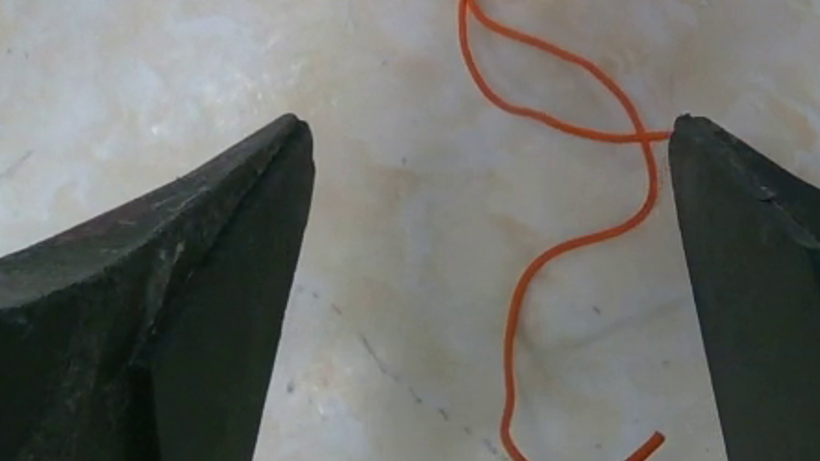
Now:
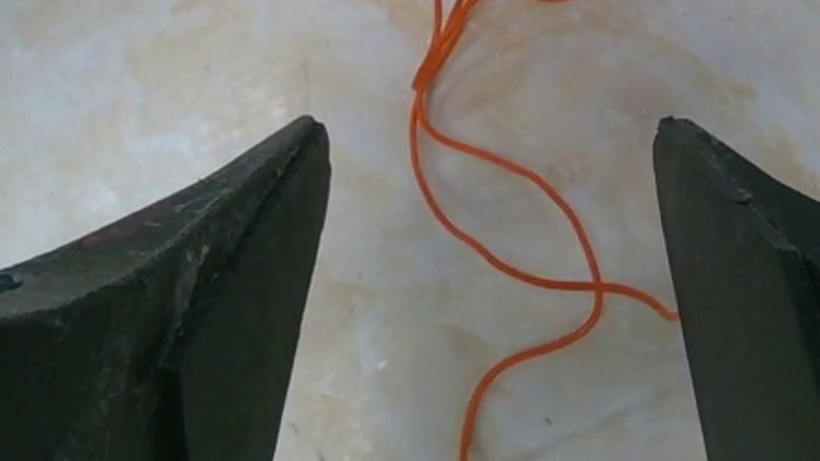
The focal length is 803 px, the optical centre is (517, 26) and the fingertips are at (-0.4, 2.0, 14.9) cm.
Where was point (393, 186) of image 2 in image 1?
[441, 71]
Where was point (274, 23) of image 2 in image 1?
out of view
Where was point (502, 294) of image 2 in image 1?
[553, 181]
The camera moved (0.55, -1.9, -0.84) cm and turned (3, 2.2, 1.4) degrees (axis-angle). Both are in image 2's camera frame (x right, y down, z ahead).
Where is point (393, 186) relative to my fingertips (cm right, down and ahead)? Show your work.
Match in image 1: (441, 71)
Lens distortion: small
Without the rotation = (441, 71) rotated by (-3, -2.2, -1.4) degrees = (411, 116)
Shift in y = 116 − 186 = -70 px
Pixels from centre = 116 − 26 = 90 px
Depth = (focal length × move down − pixels from centre × move ahead) / shift = (803 × (-1.9) − 90 × (-0.84)) / (-70) = (-1525.7 − (-75.6)) / (-70) = -1450.1 / (-70) = 20.7 cm
Right of the camera = (x − centre x) × depth / focal length = (393 − 517) × 20.7 / 803 = -3.2 cm
Down from the camera = (y − centre y) × depth / focal length = (186 − 26) × 20.7 / 803 = 4.1 cm
From the fingertips = (right, down, depth) − fingertips = (-3.2, 4.1, 20.7) − (-0.4, 2.0, 14.9) = (-2.8, 2.1, 5.8) cm
Would closing now pinch that exact spot? no
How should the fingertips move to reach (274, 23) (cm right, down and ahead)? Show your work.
Match in image 1: out of view, so can't triangulate
Depth by eye ≈ 22.9 cm
Right of the camera = (x − centre x) × depth / focal length = (274 − 517) × 22.9 / 803 = -6.9 cm
Down from the camera = (y − centre y) × depth / focal length = (23 − 26) × 22.9 / 803 = -0.1 cm
From the fingertips = (right, down, depth) − fingertips = (-6.9, -0.1, 22.9) − (-0.4, 2.0, 14.9) = (-6.5, -2.1, 8.0) cm
Would closing now pinch that exact spot? no
